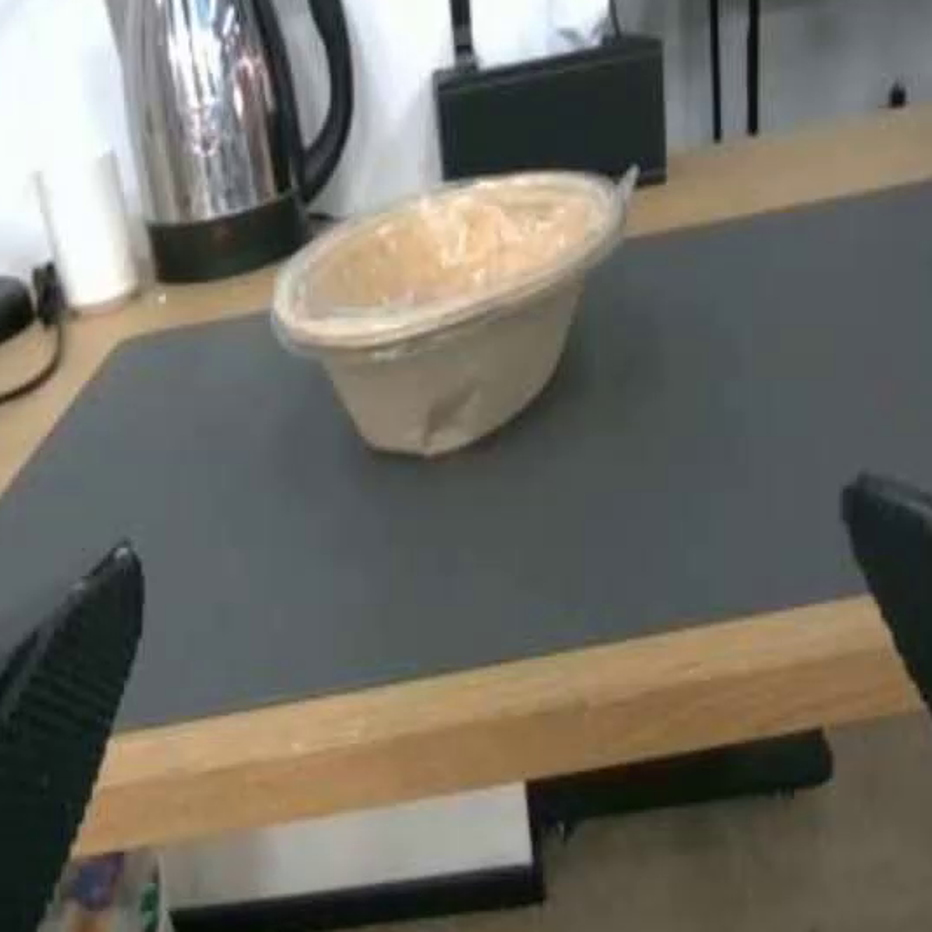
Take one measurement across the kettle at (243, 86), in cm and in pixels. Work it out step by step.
Physical size ≈ 19.8 cm
Edge pixels: (126, 98), (351, 76)
Size in pixels = √((351 − 126)² + (98 − 76)²) = 226 px
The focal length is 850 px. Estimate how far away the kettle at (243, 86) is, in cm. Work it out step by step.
Depth = focal length × physical size / size in pixels = 850 × 19.8 / 226 = 74.5 cm
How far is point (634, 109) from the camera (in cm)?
73.3
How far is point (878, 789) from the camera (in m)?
1.290
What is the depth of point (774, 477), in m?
0.311
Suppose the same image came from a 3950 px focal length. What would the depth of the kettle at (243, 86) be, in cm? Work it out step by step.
Depth = focal length × physical size / size in pixels = 3950 × 19.8 / 226 = 346.1 cm
